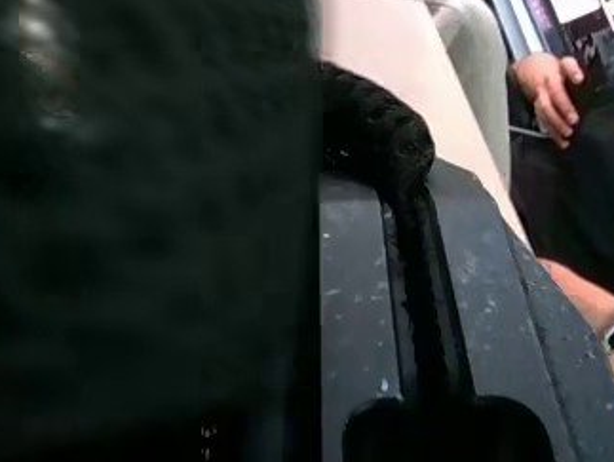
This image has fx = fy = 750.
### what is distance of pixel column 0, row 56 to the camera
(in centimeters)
about 6.4cm

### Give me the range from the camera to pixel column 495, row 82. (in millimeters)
about 758mm

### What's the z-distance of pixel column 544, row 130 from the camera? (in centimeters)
about 93.9cm

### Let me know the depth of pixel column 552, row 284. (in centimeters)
about 6.8cm

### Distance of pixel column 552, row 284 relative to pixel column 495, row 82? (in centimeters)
about 72.9cm

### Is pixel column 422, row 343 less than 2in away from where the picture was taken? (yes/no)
no

